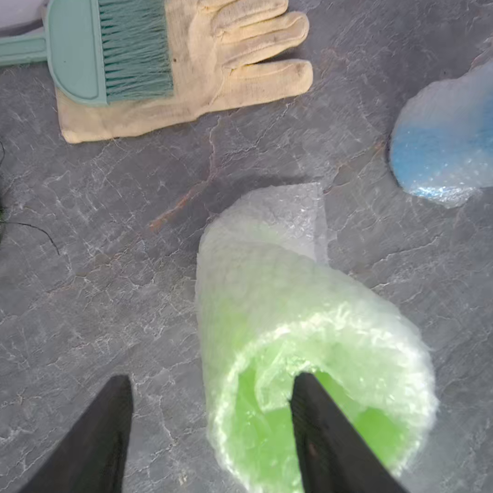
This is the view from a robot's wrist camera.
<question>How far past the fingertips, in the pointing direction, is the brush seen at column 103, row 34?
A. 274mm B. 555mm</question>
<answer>A</answer>
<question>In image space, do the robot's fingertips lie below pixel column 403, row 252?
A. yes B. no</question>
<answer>A</answer>
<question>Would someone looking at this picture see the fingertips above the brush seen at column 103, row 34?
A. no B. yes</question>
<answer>A</answer>
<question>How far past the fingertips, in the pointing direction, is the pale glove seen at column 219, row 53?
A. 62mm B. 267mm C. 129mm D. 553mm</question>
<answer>B</answer>
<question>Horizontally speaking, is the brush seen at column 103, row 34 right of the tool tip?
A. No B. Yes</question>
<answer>A</answer>
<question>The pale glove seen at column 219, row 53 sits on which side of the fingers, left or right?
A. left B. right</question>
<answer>B</answer>
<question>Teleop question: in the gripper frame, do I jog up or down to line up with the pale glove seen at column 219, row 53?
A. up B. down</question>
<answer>A</answer>
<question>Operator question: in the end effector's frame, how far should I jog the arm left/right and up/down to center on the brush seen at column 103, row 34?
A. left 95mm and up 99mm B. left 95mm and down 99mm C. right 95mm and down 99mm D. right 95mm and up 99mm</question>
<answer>A</answer>
